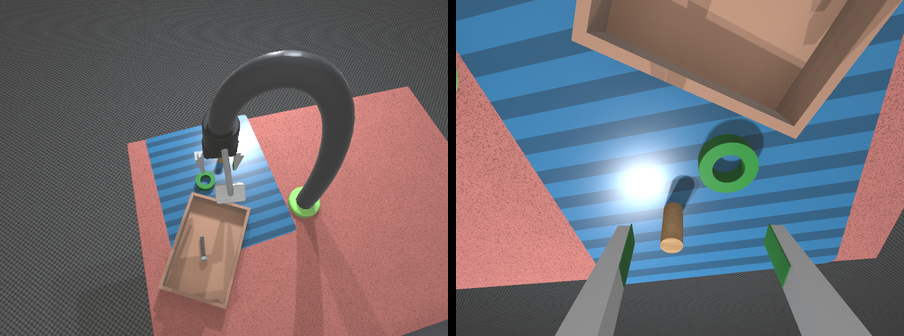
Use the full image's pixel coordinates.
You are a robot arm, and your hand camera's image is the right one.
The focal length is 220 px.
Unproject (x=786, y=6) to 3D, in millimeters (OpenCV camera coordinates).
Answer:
(76, -117, 157)

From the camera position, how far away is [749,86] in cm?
18.7

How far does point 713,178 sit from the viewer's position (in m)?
0.219

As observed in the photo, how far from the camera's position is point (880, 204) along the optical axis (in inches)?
10.29

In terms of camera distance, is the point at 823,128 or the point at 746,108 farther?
the point at 823,128

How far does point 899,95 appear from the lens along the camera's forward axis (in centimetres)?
19.3

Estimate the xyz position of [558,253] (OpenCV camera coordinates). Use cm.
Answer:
(-17.5, 12.2, 31.4)

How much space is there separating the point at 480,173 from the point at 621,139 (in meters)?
0.166

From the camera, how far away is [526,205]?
0.871 ft

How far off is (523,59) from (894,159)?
0.365m

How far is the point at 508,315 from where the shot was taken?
1.781 meters

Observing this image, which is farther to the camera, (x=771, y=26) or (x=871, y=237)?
(x=871, y=237)

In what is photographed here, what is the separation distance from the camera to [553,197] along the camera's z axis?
10.16 inches

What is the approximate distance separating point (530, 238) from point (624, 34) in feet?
0.938

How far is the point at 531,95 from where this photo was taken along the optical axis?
0.641ft

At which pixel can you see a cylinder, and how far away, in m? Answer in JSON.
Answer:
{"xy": [672, 228], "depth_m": 0.227}

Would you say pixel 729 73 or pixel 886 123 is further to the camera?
pixel 886 123

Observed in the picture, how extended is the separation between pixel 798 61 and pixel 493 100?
0.873 feet
